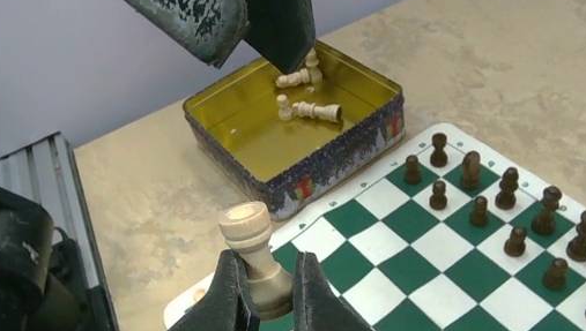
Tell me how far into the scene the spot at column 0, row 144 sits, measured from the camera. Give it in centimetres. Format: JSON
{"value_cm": 60.7}
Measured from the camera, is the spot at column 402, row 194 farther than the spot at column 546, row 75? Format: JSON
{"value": false}
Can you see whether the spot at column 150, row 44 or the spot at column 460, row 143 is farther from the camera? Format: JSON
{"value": "spot at column 150, row 44"}
